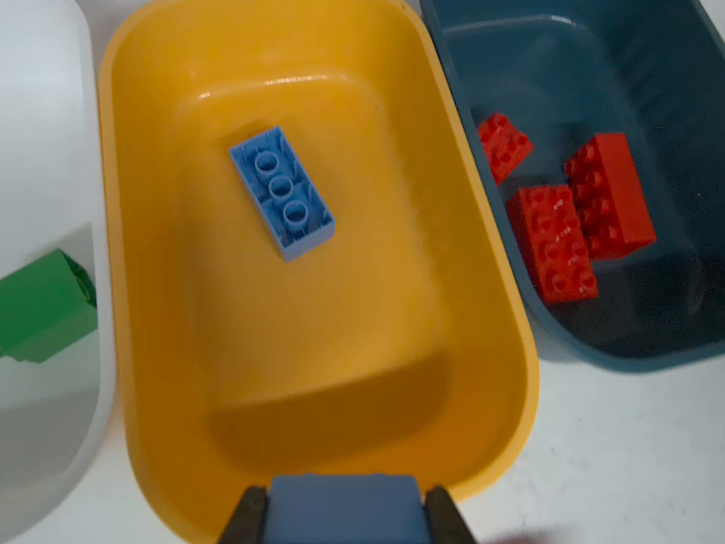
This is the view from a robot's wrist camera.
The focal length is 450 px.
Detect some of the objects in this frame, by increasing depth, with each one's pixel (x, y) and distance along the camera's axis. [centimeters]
1. red toy brick: [615, 223]; 25.1 cm
2. red toy brick: [544, 219]; 25.4 cm
3. red toy brick: [505, 147]; 27.0 cm

